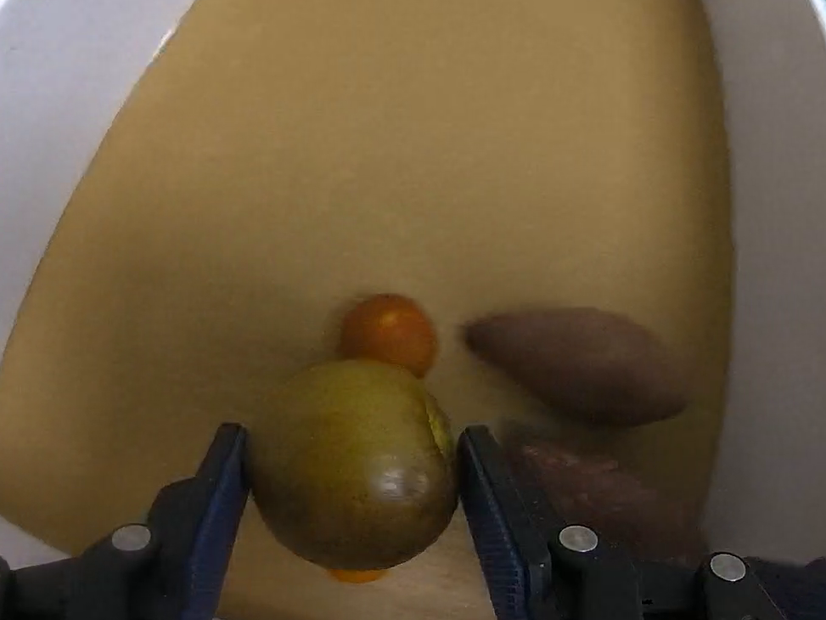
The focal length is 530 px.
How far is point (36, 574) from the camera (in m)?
0.07
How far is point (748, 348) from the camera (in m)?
0.18
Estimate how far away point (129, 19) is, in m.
0.18
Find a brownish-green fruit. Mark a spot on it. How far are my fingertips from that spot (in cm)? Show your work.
Where the fingertips would meet: pixel (349, 439), depth ≈ 13.1 cm
Brownish-green fruit: pixel (349, 448), depth ≈ 9.3 cm
Ahead = object depth - fingertip depth = 9.3 - 13.1 = -3.8 cm
Right of the fingertips ≈ 0.0 cm
Down from the fingertips ≈ -0.8 cm
Total distance = sqrt(ahead^2 + right^2 + down^2) = sqrt((-3.8)^2 + 0.0^2 + (-0.8)^2) = 3.9 cm
